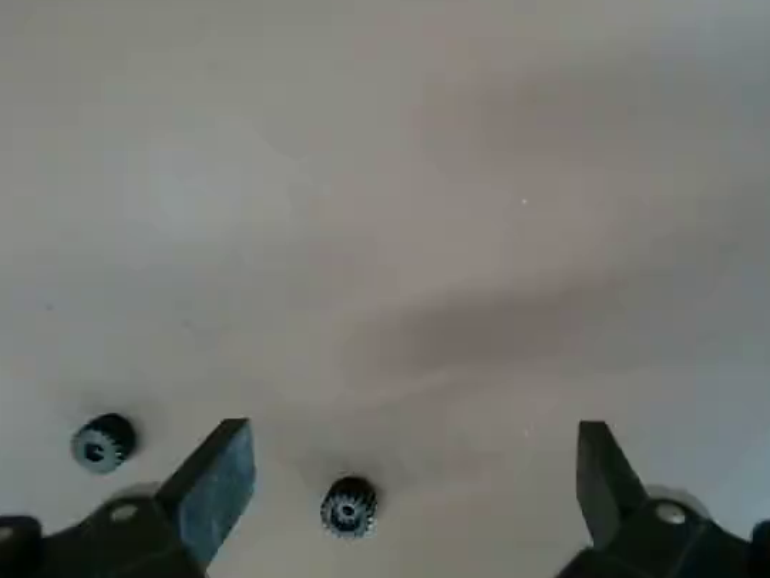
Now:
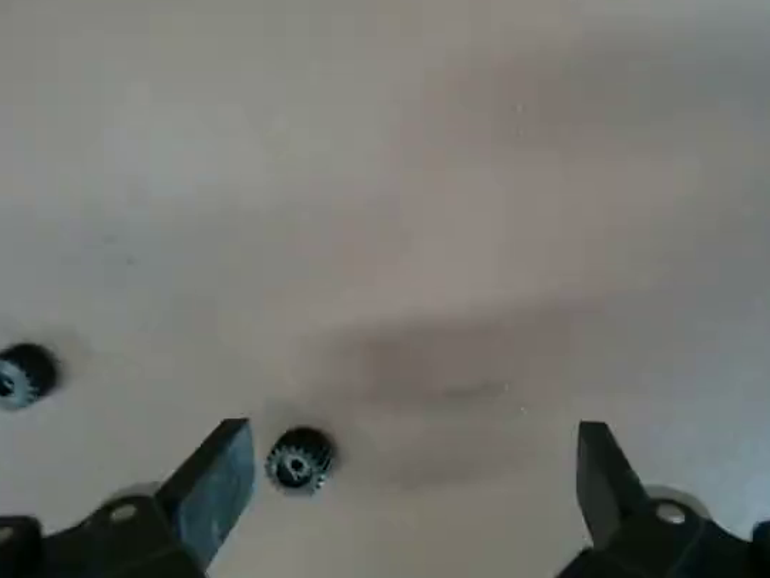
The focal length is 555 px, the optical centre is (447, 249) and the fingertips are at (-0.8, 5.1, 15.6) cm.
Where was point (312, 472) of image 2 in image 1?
[362, 515]
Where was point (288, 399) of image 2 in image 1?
[335, 448]
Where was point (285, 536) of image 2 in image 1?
[339, 574]
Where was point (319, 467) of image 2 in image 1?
[367, 511]
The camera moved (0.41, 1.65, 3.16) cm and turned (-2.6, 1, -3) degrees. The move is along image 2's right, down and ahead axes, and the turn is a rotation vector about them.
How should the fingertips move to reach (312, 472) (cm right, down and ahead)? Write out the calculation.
In image 1: (362, 515)
Lens distortion: small
Corrected for the turn = (362, 515) rotated by (2.6, -1, 3) degrees = (341, 480)
Disparity in x = 341 − 312 = 29 px
Pixels from centre = 341 − 447 = -106 px
Depth = (focal length × move right − pixels from centre × move ahead) ÷ disparity = (555 × 0.41 − (-106) × 3.16) ÷ 29 = (227.55 − (-334.96)) ÷ 29 = 562.51 ÷ 29 = 19.4 cm
Right of the camera = (x − centre x) × depth ÷ focal length = (312 − 447) × 19.4 ÷ 555 = -4.7 cm
Down from the camera = (y − centre y) × depth ÷ focal length = (472 − 249) × 19.4 ÷ 555 = 7.8 cm
Offset = (right, down, depth) − fingertips = (-4.7, 7.8, 19.4) − (-0.8, 5.1, 15.6) = (-3.9, 2.7, 3.8) cm
Between the fingers? no
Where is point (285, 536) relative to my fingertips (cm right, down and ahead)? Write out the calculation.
In image 1: (339, 574)
Lens distortion: small
Corrected for the turn = (339, 574) rotated by (2.6, -1, 3) degrees = (316, 536)
Disparity in x = 316 − 285 = 31 px
Pixels from centre = 316 − 447 = -131 px
Depth = (focal length × move right − pixels from centre × move ahead) ÷ disparity = (555 × 0.41 − (-131) × 3.16) ÷ 31 = (227.55 − (-413.96)) ÷ 31 = 641.51 ÷ 31 = 20.7 cm
Right of the camera = (x − centre x) × depth ÷ focal length = (285 − 447) × 20.7 ÷ 555 = -6.0 cm
Down from the camera = (y − centre y) × depth ÷ focal length = (536 − 249) × 20.7 ÷ 555 = 10.7 cm
Offset = (right, down, depth) − fingertips = (-6.0, 10.7, 20.7) − (-0.8, 5.1, 15.6) = (-5.2, 5.6, 5.1) cm
Between the fingers? no
